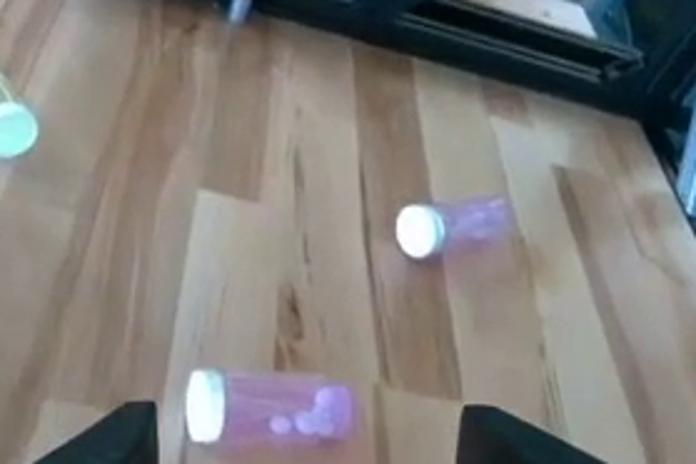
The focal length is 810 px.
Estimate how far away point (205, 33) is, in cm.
51.0
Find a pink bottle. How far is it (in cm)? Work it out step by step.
Position in the image: (290, 410)
Opposite edges: (185, 405), (355, 410)
Span in the image = √((355 - 185)² + (410 - 405)²) = 170 px
Actual span ≈ 6.6 cm
Depth = focal length × actual span / span in the image = 810 × 6.6 / 170 = 31.4 cm
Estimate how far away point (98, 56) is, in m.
0.461
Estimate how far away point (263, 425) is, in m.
0.305
